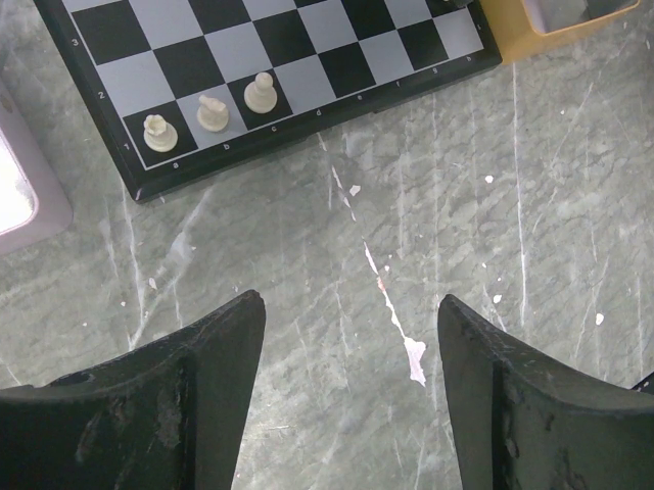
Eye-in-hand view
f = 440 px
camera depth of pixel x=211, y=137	27.6 cm
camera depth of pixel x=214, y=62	27.9 cm
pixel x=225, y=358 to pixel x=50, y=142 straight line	22.8 cm
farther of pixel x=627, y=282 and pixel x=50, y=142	pixel x=627, y=282
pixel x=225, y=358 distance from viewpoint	11.2 cm
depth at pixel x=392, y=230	32.0 cm
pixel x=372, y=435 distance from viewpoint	31.0 cm
